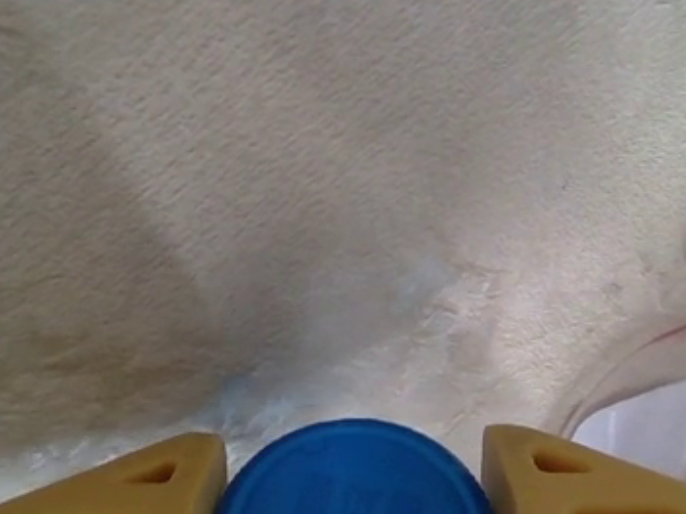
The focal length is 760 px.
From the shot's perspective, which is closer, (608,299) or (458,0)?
(458,0)

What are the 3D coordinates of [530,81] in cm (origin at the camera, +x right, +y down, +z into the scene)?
(2.3, -2.2, 9.3)

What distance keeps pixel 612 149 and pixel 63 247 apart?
0.248 feet

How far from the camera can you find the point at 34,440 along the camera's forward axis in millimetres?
91

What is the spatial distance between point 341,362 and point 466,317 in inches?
0.83

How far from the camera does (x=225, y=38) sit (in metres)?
0.072

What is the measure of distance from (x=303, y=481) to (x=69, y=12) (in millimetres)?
55

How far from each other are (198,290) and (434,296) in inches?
1.43

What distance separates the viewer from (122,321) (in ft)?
0.285

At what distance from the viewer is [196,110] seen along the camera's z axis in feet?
0.246

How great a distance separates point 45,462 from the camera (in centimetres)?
9.4

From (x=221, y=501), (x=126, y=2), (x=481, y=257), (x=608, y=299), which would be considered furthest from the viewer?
(x=608, y=299)

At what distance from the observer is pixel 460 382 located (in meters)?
0.126

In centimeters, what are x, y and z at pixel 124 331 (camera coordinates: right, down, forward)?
(-2.5, 0.8, 8.8)

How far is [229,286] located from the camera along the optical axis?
91mm

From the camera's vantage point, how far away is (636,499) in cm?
7.3

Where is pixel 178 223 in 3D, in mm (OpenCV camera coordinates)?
(-18, -4, 82)

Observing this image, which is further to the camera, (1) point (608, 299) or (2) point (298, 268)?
(1) point (608, 299)

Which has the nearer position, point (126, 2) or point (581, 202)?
point (126, 2)

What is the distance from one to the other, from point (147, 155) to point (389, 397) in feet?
0.199

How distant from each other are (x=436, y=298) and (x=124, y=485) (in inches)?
1.97

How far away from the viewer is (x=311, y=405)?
11.2 cm

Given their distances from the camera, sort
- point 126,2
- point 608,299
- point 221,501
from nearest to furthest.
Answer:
point 126,2
point 221,501
point 608,299
